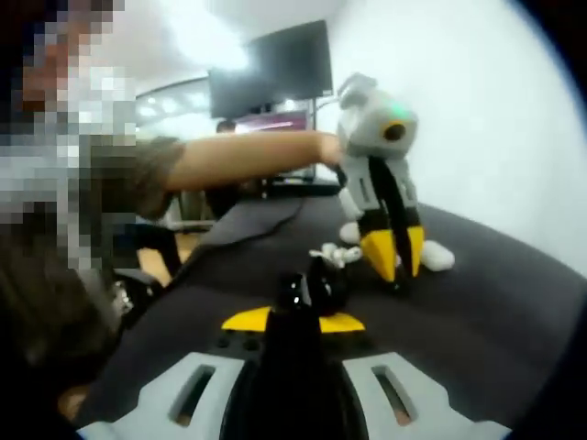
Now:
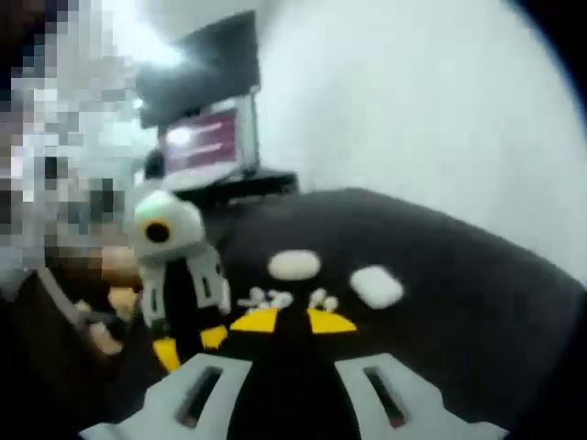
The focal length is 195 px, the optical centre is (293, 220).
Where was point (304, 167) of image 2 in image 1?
hidden
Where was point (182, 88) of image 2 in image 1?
[254, 86]
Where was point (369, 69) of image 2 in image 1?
[425, 86]
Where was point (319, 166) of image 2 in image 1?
hidden
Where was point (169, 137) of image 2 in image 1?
[237, 129]
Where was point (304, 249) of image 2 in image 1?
hidden
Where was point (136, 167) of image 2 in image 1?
hidden
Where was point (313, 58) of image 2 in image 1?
[373, 73]
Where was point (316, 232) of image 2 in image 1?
hidden
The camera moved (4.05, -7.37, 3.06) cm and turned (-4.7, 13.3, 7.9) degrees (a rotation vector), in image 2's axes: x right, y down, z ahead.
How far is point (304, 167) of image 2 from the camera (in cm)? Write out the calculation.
Match in image 1: hidden, so can't triangulate
Estimated depth ≈ 121.0 cm
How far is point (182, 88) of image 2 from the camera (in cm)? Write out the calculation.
Match in image 1: (254, 86)
Lens distortion: too large to triangulate
Estimated depth ≈ 52.6 cm
